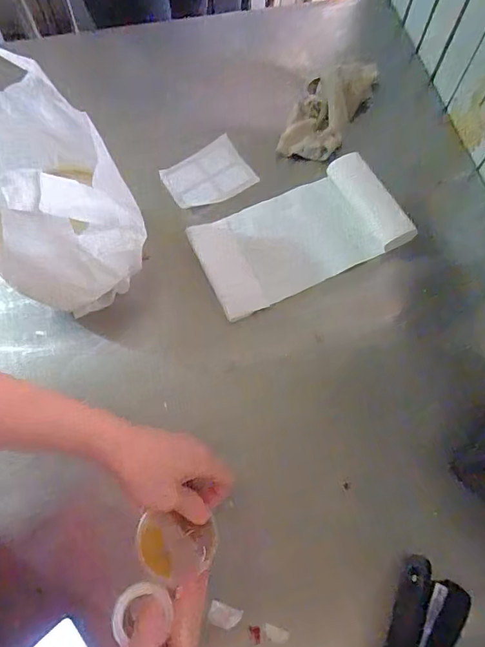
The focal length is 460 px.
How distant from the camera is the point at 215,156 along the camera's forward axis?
654mm

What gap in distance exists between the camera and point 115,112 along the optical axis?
87.5 cm

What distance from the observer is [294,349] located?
1.928 ft

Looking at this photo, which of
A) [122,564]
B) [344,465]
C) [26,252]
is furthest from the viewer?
[344,465]

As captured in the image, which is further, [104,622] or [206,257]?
[206,257]

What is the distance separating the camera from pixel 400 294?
24.28 inches

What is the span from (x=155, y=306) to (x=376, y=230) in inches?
11.89

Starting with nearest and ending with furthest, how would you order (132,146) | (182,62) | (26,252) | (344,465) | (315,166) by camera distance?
1. (26,252)
2. (344,465)
3. (315,166)
4. (182,62)
5. (132,146)

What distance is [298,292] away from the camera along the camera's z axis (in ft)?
1.921

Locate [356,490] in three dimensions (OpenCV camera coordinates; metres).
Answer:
(0.138, 0.203, 0.556)

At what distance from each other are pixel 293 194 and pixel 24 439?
46.9 cm

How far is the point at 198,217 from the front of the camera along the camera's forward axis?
62.8 centimetres

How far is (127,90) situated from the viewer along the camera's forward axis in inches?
33.20

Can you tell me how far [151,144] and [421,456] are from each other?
2.456 ft

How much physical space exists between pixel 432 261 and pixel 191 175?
36.3cm

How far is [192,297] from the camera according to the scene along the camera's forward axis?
587 millimetres

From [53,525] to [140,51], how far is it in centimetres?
75.2

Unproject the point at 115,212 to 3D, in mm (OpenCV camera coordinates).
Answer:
(-128, -111, 458)

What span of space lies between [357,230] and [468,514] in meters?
0.363

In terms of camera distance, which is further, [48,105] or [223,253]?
[223,253]

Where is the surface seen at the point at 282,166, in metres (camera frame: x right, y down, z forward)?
(0.060, -0.231, 0.677)

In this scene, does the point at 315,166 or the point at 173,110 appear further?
the point at 173,110

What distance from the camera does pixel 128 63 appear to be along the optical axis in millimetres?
805
